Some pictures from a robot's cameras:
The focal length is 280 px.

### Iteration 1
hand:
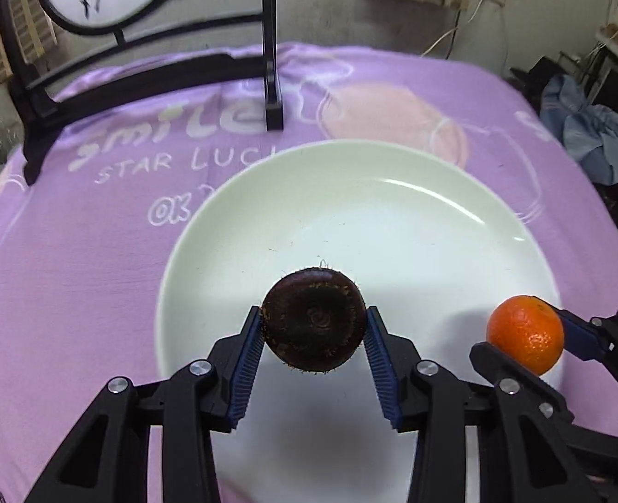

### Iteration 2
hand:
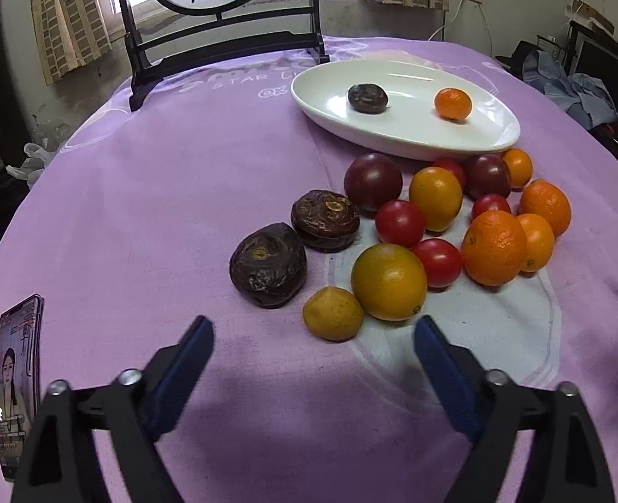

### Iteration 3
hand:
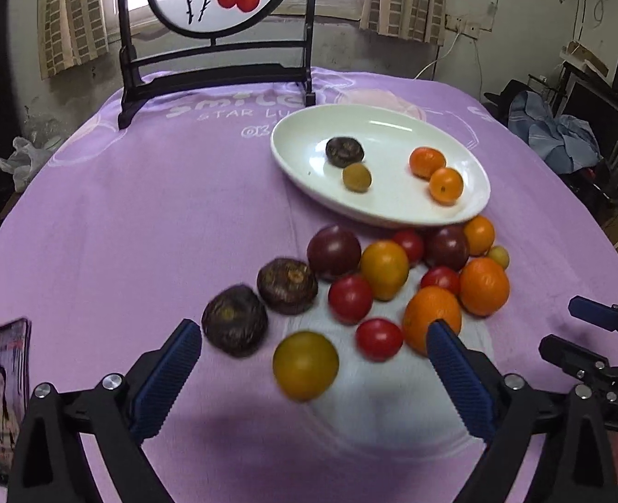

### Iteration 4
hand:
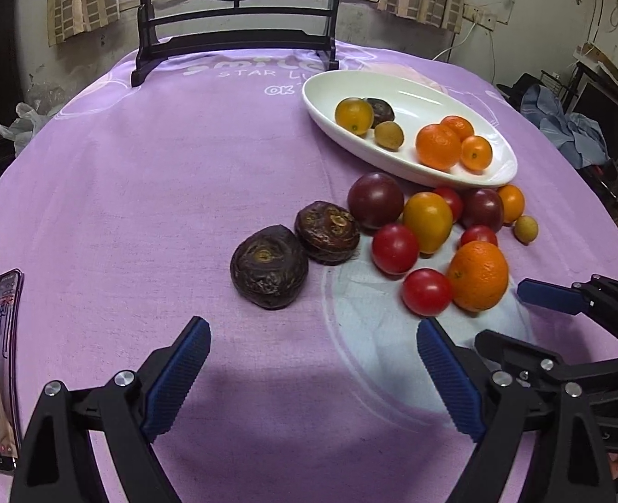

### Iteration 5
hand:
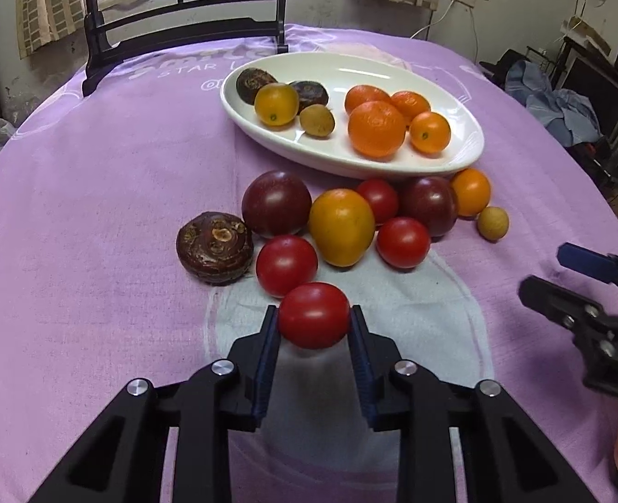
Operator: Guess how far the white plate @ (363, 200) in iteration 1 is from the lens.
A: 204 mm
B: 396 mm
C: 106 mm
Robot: A
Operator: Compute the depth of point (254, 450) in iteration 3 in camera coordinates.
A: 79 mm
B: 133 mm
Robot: B
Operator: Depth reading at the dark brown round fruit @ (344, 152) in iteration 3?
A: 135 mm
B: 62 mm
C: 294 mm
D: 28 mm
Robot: C
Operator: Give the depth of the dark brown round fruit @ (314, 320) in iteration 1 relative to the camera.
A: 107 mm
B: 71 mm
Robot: A
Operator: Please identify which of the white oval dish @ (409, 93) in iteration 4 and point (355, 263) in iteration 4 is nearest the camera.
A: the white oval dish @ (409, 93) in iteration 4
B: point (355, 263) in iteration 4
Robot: B
